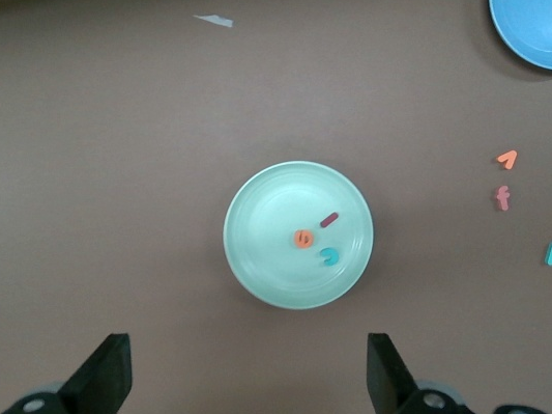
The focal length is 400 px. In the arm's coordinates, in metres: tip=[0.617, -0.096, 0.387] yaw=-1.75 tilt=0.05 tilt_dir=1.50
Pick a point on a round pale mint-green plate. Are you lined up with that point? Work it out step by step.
Round pale mint-green plate: pixel (289, 196)
Going straight down, the gripper lands at: (282, 209)
Offset right in the picture ≈ 0.011 m
Offset up in the picture ≈ 0.017 m
Picture right, in the arm's axes = (cos(yaw), sin(yaw)) = (cos(-1.75), sin(-1.75)) = (-0.178, -0.984)
Picture up, in the arm's axes = (-sin(yaw), cos(yaw)) = (0.984, -0.178)
Move = offset right × picture right + offset up × picture up = 0.011 × (-0.178, -0.984) + 0.017 × (0.984, -0.178) = (0.015, -0.014) m
Goal = tip + move = (0.617, -0.096) + (0.015, -0.014) = (0.632, -0.110) m
Distance to move = √(0.015² + (-0.014)²) = 0.021 m
Lined up (within 0.02 m)? 0.021 ≥ 0.02, so no
